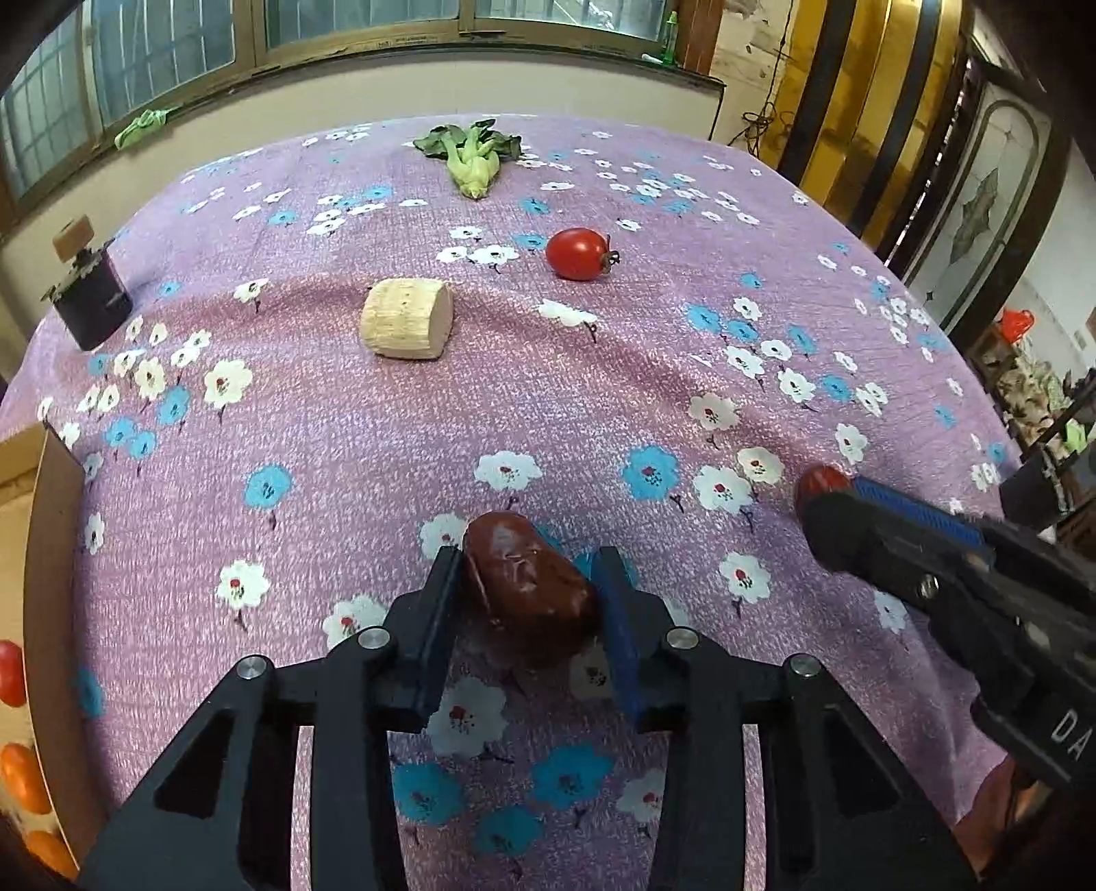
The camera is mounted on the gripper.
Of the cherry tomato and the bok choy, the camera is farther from the bok choy.
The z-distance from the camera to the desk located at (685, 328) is 201 mm.
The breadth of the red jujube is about 25 mm.
